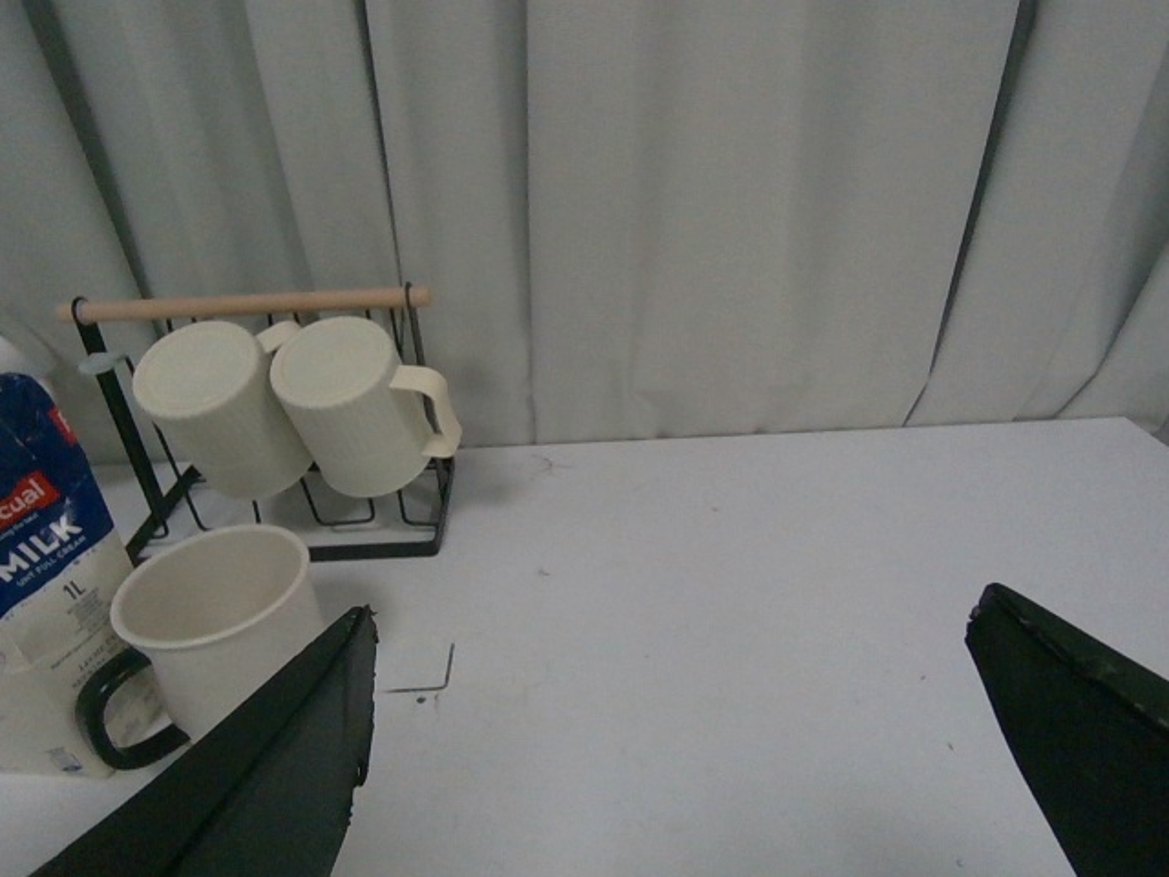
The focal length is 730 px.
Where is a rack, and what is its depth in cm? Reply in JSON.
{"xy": [395, 302], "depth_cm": 49.5}
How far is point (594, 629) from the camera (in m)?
0.462
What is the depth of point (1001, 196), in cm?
52.9
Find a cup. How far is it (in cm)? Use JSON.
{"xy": [342, 384], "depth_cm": 42.7}
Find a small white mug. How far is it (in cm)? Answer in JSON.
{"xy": [221, 607], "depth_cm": 42.2}
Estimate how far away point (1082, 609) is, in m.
0.471
